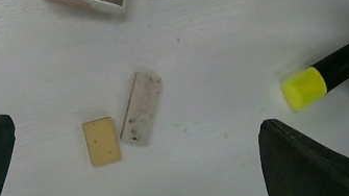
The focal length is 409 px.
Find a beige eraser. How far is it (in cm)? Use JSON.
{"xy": [100, 141], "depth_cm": 29.9}
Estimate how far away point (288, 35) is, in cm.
35.6
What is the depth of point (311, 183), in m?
0.101
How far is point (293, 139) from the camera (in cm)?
11.7
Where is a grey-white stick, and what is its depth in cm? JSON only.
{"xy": [142, 106], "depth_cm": 30.9}
